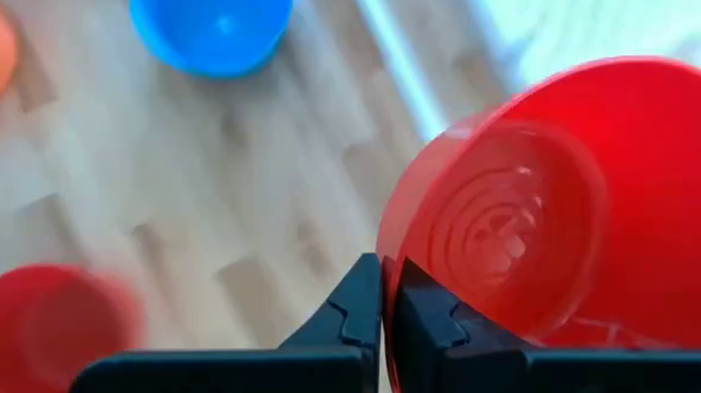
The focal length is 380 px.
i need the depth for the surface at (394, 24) About 339 millimeters.
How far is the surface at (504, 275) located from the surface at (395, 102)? My estimate is 223 millimeters.
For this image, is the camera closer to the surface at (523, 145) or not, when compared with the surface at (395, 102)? Yes
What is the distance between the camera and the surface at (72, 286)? 306 millimeters or so.
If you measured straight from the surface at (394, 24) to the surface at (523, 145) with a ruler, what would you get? Around 248 millimeters.
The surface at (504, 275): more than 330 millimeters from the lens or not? No
